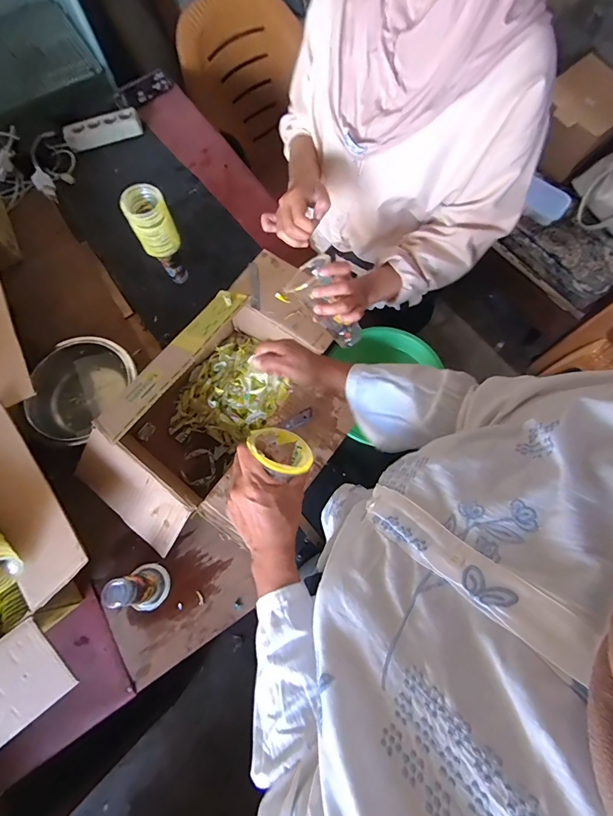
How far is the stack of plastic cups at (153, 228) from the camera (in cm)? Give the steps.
Edge pixels: (132, 184), (182, 283)
Physical span ~ 23.0 cm
Span in the image = sqrt((182 - 132)**2 + (283 - 184)**2) = 111 px
Focal length ~ 380 px
Depth = focal length * physical span / span in the image = 380 * 23.0 / 111 = 78.7 cm
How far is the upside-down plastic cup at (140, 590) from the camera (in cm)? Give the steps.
Edge pixels: (103, 608), (170, 577)
Physical span ~ 12.2 cm
Span in the image = sqrt((170 - 103)**2 + (608 - 577)**2) = 74 px
Depth = focal length * physical span / span in the image = 380 * 12.2 / 74 = 62.6 cm
